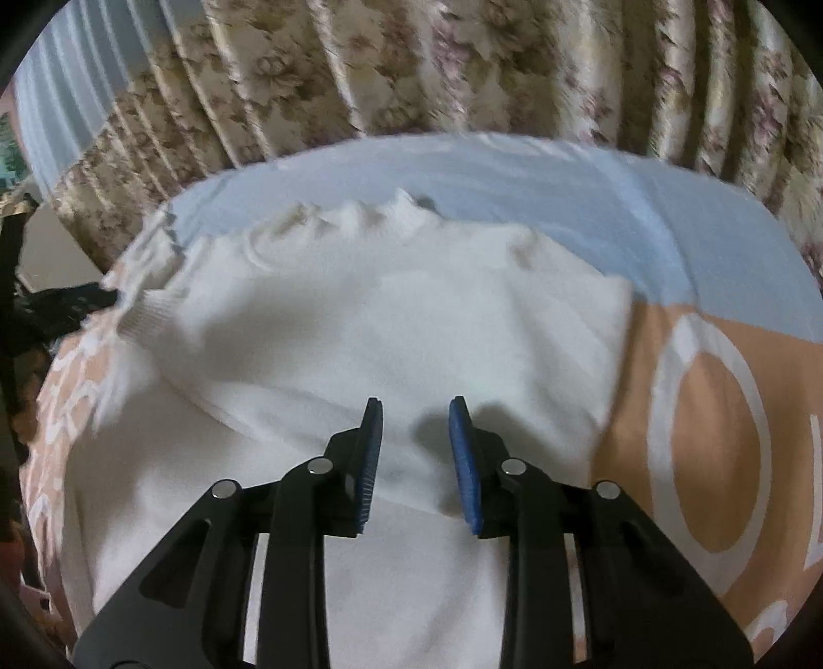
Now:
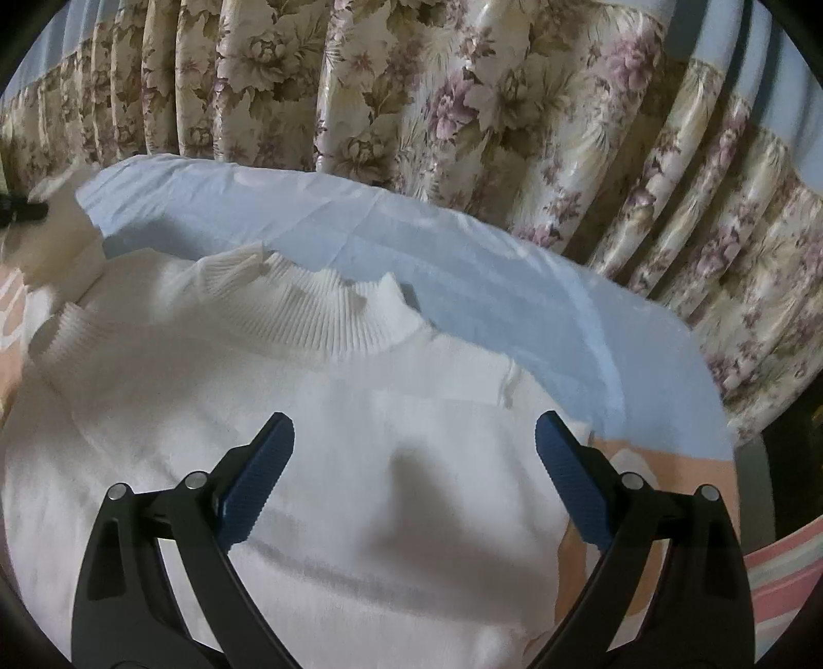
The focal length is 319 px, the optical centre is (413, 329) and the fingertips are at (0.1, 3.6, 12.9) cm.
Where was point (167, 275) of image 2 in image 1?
[222, 248]
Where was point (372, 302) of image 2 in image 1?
[388, 214]
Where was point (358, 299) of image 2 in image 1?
[376, 215]
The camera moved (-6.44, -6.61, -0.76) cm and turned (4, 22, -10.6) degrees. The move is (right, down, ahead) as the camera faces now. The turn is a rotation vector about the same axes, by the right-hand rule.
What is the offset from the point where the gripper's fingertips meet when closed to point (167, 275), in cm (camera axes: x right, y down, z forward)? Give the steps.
Match in image 1: (222, 248)
Lens distortion: too large to triangulate
Estimated depth ≈ 20.1 cm
Right of the camera ≈ -20.1 cm
Down from the camera ≈ -4.4 cm
From the fingertips = (right, down, depth) - fingertips = (-20.1, -4.4, 20.1) - (0.1, 3.6, 12.9) = (-20.2, -8.0, 7.2) cm
Between the fingers? no
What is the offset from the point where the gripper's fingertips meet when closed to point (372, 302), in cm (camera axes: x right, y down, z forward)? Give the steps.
Match in image 1: (388, 214)
Lens distortion: small
Without the rotation = (388, 214) rotated by (-4, -22, 10.6) degrees = (280, 214)
Disparity in x = 280 - 372 = -92 px
Pixels from centre = 280 - 413 = -133 px
Depth = (focal length × move right - pixels from centre × move ahead) / disparity = (319 × (-6.44) - (-133) × (-0.76)) / (-92) = (-2054.36 - 101.08) / (-92) = -2155.44 / (-92) = 23.4 cm
Right of the camera = (x - centre x) × depth / focal length = (372 - 413) × 23.4 / 319 = -3.0 cm
Down from the camera = (y - centre y) × depth / focal length = (302 - 329) × 23.4 / 319 = -2.0 cm
From the fingertips = (right, down, depth) - fingertips = (-3.0, -2.0, 23.4) - (0.1, 3.6, 12.9) = (-3.1, -5.6, 10.5) cm
Between the fingers? no
